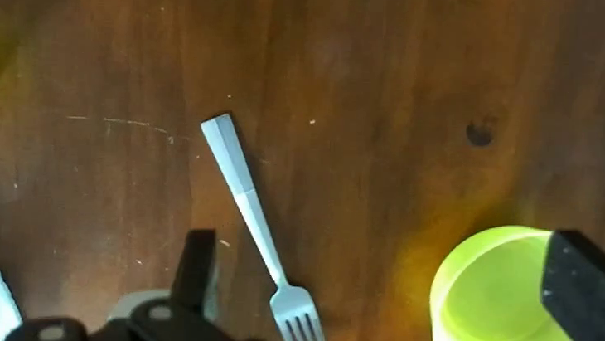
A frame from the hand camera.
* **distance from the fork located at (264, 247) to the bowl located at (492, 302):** 6 inches
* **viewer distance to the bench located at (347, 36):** 15 inches
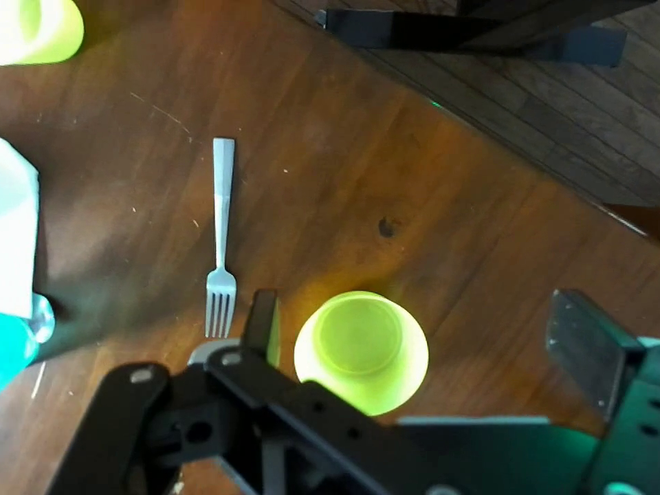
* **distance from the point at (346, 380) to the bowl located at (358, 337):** 2 inches
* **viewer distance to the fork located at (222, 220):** 18 inches
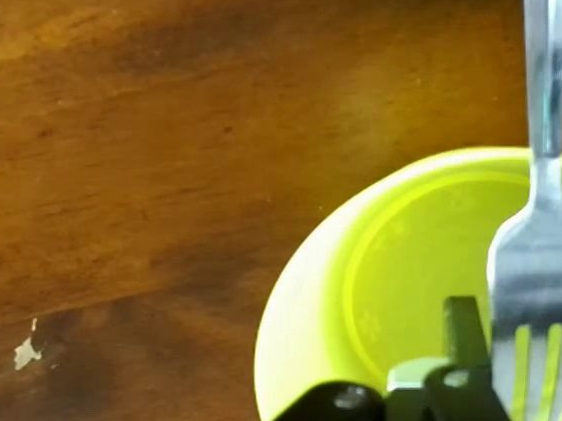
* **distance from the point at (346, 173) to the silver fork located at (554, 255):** 3 inches
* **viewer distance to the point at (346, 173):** 8 inches
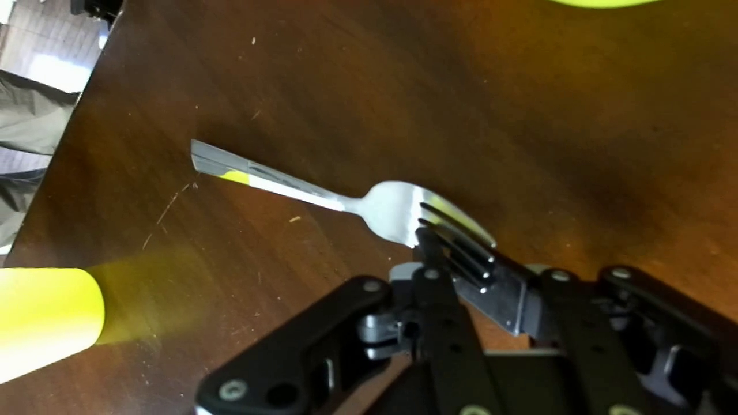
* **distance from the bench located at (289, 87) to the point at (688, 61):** 7 inches
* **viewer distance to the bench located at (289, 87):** 9 inches
